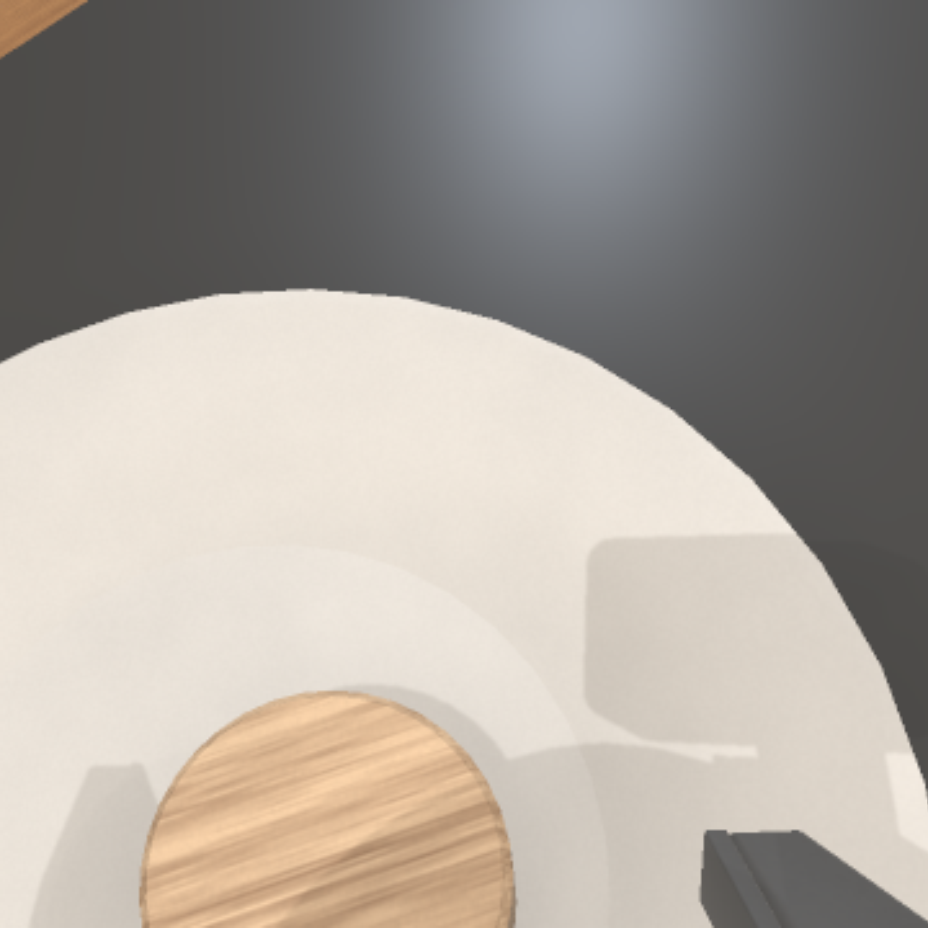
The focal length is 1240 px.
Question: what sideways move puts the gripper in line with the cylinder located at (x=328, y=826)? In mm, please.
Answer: Right 11 mm.

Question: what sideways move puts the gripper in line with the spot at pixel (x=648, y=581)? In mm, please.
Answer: Right 60 mm.

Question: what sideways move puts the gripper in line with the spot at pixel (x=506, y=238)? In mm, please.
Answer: Right 47 mm.

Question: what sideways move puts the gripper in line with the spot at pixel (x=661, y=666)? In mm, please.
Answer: Right 60 mm.

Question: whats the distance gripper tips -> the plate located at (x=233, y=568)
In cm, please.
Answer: 10.2 cm.

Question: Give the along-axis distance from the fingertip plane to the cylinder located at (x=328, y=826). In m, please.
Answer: 0.050 m.

